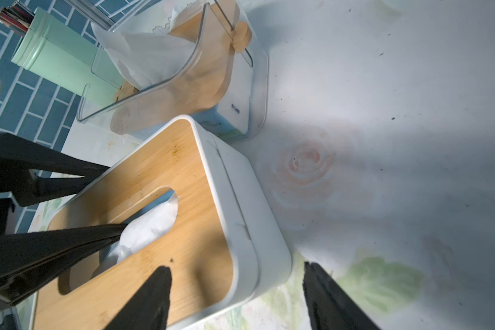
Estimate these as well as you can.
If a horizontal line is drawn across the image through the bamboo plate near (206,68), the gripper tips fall below it.
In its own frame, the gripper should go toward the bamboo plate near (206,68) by 1 inch to the left and 3 inches up.
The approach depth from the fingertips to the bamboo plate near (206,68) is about 4 inches.
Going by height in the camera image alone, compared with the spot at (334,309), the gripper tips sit higher.
